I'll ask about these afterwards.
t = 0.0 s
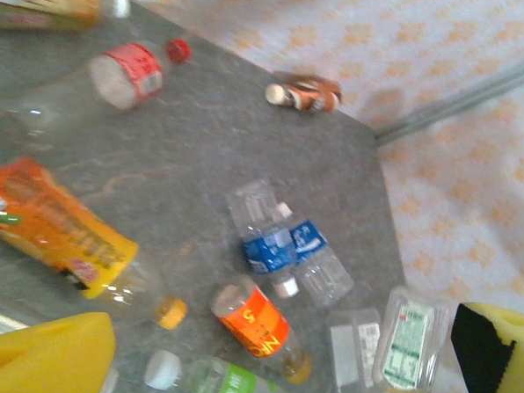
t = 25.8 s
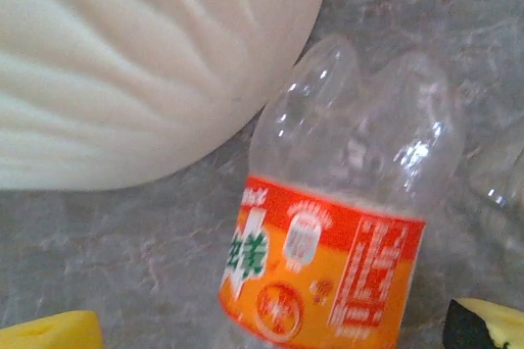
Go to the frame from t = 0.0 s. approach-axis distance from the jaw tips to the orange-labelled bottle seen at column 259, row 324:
22 centimeters
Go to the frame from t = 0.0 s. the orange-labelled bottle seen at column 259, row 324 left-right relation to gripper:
Left
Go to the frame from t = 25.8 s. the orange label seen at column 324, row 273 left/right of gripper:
Right
